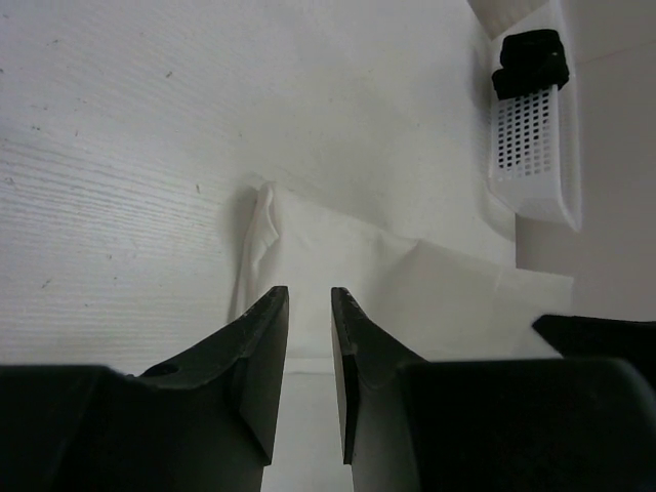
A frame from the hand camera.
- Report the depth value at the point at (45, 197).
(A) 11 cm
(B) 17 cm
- B
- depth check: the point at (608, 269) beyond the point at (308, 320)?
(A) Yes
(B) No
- A
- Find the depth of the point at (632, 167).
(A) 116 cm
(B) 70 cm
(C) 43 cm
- B
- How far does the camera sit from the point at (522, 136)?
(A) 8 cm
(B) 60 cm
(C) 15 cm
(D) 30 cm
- B
